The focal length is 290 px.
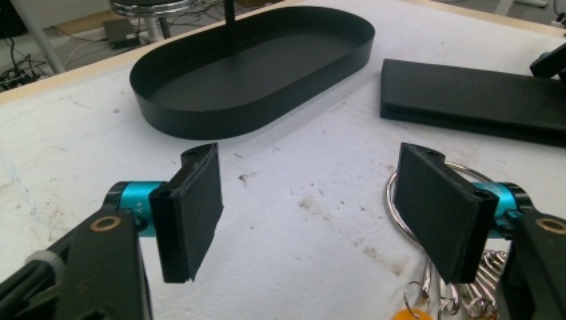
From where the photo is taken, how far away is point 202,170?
0.088m

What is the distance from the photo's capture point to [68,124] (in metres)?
0.263

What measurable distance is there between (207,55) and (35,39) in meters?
1.506

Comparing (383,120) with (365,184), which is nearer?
(365,184)

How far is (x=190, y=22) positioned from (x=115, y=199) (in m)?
2.436

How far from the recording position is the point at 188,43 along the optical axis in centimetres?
32.9

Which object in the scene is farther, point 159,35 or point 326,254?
point 159,35

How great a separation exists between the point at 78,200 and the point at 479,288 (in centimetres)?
25.4

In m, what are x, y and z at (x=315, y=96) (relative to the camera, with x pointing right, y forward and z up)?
(0.033, 0.296, 0.065)

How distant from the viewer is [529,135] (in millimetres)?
245

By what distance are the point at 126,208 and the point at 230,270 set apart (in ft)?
0.333

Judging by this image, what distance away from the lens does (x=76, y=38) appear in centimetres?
193.2

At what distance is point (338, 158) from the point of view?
0.232m

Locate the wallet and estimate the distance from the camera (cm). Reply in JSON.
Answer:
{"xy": [474, 100], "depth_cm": 26.0}

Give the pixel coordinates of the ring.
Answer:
(389, 203)

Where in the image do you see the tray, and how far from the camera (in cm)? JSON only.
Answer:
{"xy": [220, 120], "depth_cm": 23.4}

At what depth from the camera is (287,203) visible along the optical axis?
200mm

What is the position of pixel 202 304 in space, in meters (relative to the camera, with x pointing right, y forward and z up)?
(-0.043, 0.153, -0.077)

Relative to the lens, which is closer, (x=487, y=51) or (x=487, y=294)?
(x=487, y=294)

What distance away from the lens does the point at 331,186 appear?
0.694 ft
